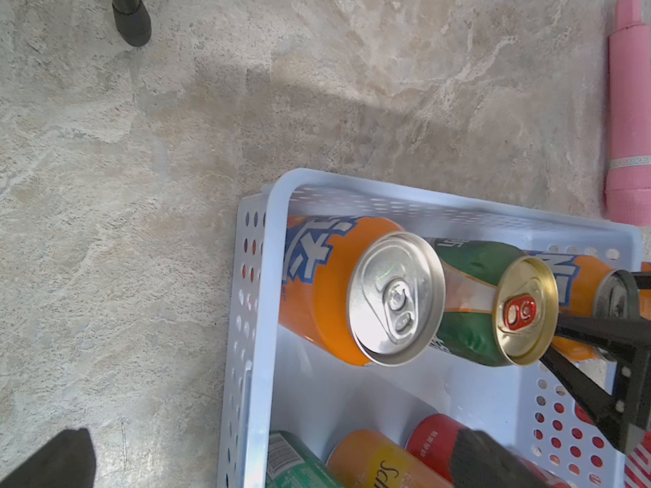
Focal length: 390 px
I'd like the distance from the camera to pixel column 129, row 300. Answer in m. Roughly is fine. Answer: Estimated at 0.21 meters.
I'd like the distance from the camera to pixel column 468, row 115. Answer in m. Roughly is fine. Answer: Estimated at 0.36 meters.
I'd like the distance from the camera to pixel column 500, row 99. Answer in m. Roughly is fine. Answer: Estimated at 0.38 meters.
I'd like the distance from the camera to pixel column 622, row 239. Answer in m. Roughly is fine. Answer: Estimated at 0.35 meters.
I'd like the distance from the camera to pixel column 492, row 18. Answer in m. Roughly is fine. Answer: Estimated at 0.37 meters.
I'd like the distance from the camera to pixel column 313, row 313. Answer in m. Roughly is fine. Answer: Estimated at 0.18 meters.
